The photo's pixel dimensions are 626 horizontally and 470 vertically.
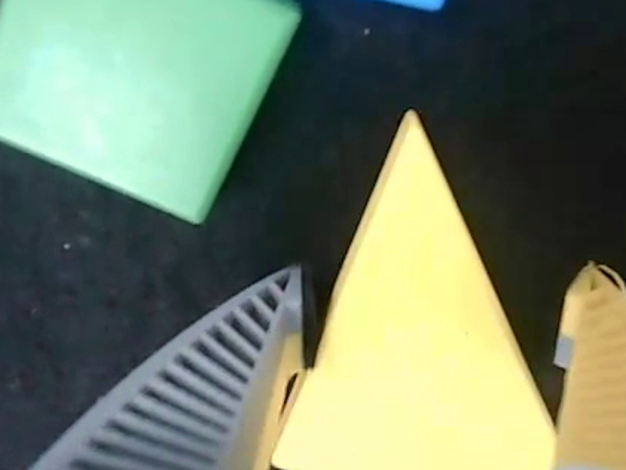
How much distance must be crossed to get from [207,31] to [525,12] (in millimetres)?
43

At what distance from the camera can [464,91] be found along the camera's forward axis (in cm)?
9.5

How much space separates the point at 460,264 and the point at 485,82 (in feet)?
0.097

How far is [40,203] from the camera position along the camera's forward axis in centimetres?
10.7

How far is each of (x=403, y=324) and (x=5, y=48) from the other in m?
0.071

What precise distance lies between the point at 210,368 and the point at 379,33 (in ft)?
0.171

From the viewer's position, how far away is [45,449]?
134mm

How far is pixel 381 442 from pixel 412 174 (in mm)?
52

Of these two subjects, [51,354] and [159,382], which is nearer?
[159,382]

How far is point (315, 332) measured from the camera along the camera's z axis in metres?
0.115

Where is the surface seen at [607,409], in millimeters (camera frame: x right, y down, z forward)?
(38, 23, 89)

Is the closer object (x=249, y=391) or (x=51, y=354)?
(x=249, y=391)

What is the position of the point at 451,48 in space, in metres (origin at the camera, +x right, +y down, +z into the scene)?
(0.019, -0.026, 0.092)

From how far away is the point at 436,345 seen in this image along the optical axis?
0.114 metres

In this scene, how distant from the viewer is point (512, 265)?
10.9 cm

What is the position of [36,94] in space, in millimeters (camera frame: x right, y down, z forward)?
(-36, -18, 89)

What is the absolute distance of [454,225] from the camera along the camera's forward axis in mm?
105

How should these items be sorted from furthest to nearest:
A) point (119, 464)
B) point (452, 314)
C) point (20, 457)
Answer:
point (20, 457) > point (452, 314) > point (119, 464)

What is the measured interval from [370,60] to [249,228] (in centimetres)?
3.3

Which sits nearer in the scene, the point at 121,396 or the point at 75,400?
the point at 121,396

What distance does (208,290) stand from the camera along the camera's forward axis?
4.47 inches

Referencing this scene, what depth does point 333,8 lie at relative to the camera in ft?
0.295

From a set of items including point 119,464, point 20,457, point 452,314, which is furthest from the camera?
point 20,457
